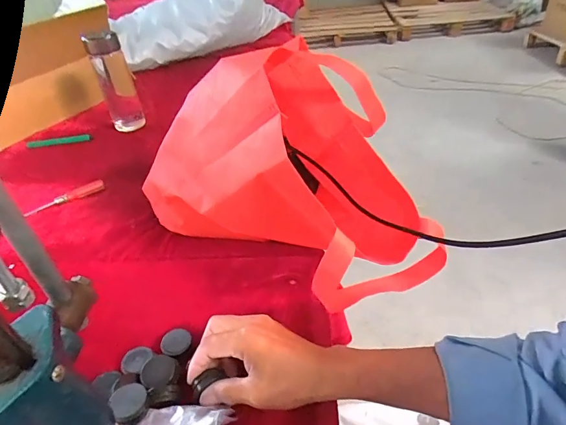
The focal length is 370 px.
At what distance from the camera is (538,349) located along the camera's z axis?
13.09 inches

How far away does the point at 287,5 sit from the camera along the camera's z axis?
7.901 feet

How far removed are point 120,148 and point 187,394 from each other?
0.657 m

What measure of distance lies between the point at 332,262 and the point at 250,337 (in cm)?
10.0

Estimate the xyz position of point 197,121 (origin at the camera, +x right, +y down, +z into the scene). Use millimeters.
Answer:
(-103, -109, 445)

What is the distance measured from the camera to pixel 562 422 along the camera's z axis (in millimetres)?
317

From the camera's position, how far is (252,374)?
0.327 m

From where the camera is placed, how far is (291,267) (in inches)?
19.65

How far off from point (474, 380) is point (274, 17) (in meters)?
1.448

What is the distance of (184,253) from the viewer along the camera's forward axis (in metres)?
0.539

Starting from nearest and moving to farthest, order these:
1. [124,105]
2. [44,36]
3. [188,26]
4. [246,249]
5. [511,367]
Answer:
[511,367] → [246,249] → [124,105] → [44,36] → [188,26]

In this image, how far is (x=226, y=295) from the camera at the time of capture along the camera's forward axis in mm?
481

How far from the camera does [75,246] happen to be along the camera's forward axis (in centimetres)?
56.9

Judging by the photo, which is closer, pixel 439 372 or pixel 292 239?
pixel 439 372

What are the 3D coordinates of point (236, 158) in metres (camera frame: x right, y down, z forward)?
(-0.047, -0.055, 0.379)

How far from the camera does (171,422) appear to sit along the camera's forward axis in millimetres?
321

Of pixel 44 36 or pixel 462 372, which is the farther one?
pixel 44 36

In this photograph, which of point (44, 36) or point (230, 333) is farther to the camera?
point (44, 36)

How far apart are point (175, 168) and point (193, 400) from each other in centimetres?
27.4

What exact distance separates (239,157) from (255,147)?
32 mm

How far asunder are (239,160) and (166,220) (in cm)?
22.4

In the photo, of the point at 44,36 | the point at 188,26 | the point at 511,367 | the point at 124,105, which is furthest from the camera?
the point at 188,26

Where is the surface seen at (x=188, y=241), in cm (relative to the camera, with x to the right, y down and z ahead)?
(-13.9, 4.3, 54.7)
